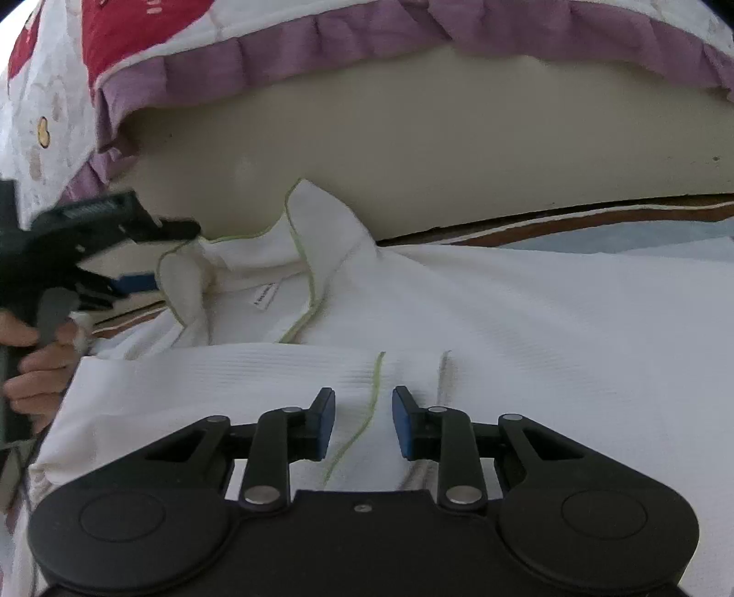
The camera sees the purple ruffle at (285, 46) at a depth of 18 centimetres.
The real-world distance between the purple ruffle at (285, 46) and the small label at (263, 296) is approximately 20 centimetres.
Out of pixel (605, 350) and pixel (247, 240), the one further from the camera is pixel (247, 240).
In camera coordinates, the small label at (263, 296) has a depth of 29 centimetres.
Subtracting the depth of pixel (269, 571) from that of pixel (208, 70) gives 14 centimetres.
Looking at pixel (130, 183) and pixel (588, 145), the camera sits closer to pixel (588, 145).
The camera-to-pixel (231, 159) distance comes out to 25 centimetres.
